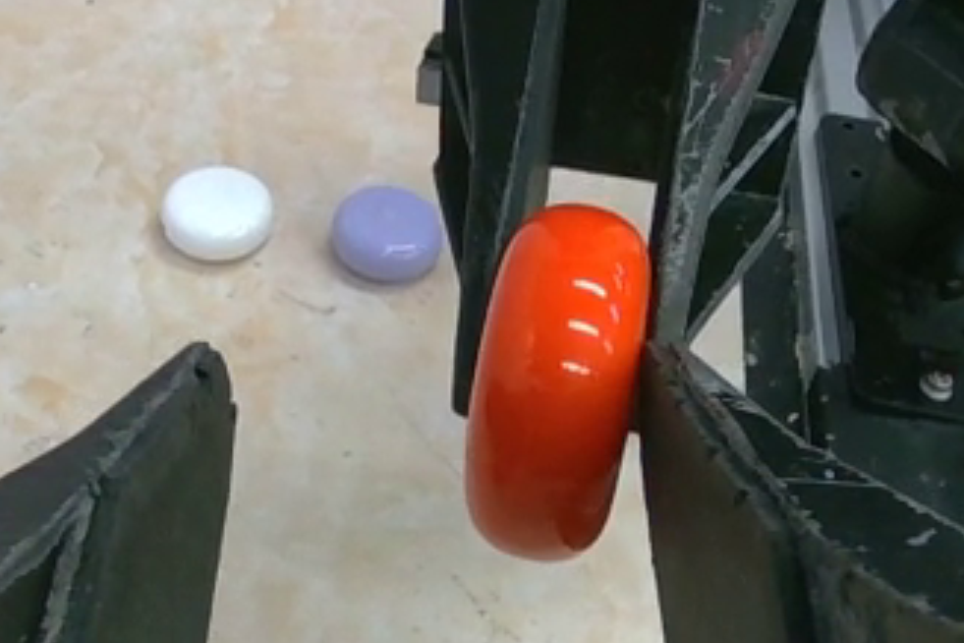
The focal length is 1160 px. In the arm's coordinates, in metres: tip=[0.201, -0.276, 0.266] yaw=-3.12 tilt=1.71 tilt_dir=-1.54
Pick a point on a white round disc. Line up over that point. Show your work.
White round disc: pixel (216, 210)
Spot straight below the gripper: below the image
Error right in the image ≈ -0.086 m
Error up in the image ≈ 0.277 m
Image right, in the arm's axes = (cos(yaw), sin(yaw)) = (cos(-3.12), sin(-3.12)) = (-1.000, -0.022)
Image up, in the arm's axes = (-sin(yaw), cos(yaw)) = (0.022, -1.000)
Move = error right * image right + error up * image up = -0.086 * (-1.000, -0.022) + 0.277 * (0.022, -1.000) = (0.092, -0.275) m
Goal = tip + move = (0.201, -0.276) + (0.092, -0.275) = (0.293, -0.551) m
Length of the move = sqrt(0.092^2 + (-0.275)^2) = 0.290 m
Lined up before the move (within 0.02 m)? 0.290 >= 0.02, so no
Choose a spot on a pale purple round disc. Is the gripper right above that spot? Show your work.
Pale purple round disc: pixel (387, 231)
Spot straight below the gripper: below the image
Error right in the image ≈ -0.012 m
Error up in the image ≈ 0.274 m
Image right, in the arm's axes = (cos(yaw), sin(yaw)) = (cos(-3.12), sin(-3.12)) = (-1.000, -0.022)
Image up, in the arm's axes = (-sin(yaw), cos(yaw)) = (0.022, -1.000)
Move = error right * image right + error up * image up = -0.012 * (-1.000, -0.022) + 0.274 * (0.022, -1.000) = (0.018, -0.274) m
Goal = tip + move = (0.201, -0.276) + (0.018, -0.274) = (0.219, -0.550) m
Length of the move = sqrt(0.018^2 + (-0.274)^2) = 0.275 m
Lined up (within 0.02 m)? 0.275 >= 0.02, so no
